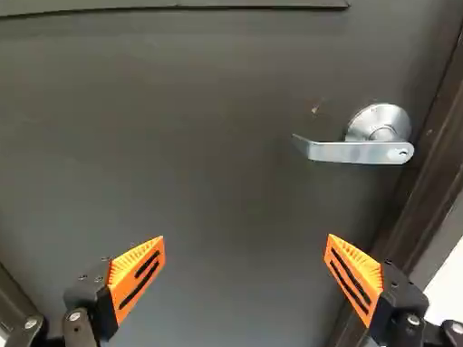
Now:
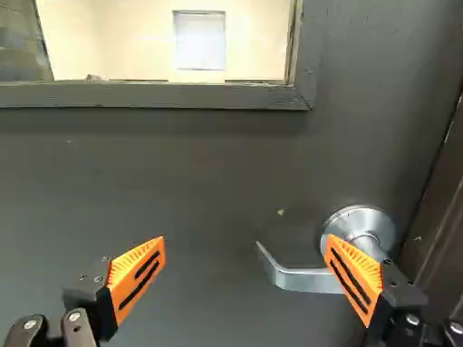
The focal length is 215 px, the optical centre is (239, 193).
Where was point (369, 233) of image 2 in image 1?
[388, 126]
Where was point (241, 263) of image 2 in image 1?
[277, 158]
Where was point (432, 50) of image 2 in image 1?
out of view
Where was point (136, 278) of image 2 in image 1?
on the gripper
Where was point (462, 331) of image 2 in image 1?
on the gripper
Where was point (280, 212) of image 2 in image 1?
[313, 110]
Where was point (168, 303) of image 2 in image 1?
[214, 195]
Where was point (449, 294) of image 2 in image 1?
[450, 172]
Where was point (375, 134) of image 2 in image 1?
[400, 33]
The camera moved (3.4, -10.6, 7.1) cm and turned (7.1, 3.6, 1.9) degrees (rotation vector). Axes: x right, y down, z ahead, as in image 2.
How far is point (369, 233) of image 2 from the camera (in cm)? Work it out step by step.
Same point in image 1: (388, 126)
Lens distortion: small
Corrected for the turn = (388, 126) rotated by (-7.1, -3.6, -1.9) degrees = (363, 152)
Shift in y = 152 - 233 = -81 px
Pixels from centre = 152 - 193 = -41 px
Depth = (focal length * move down - pixels from centre * move ahead) / shift = (215 * (-10.6) - (-41) * 7.1) / (-81) = (-2279 - (-291.1)) / (-81) = -1987.9 / (-81) = 24.5 cm
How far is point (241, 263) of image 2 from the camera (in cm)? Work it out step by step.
Same point in image 1: (277, 158)
Lens distortion: small
Corrected for the turn = (277, 158) rotated by (-7.1, -3.6, -1.9) degrees = (262, 184)
Shift in y = 184 - 263 = -79 px
Pixels from centre = 184 - 193 = -9 px
Depth = (focal length * move down - pixels from centre * move ahead) / shift = (215 * (-10.6) - (-9) * 7.1) / (-79) = (-2279 - (-63.9)) / (-79) = -2215.1 / (-79) = 28.0 cm
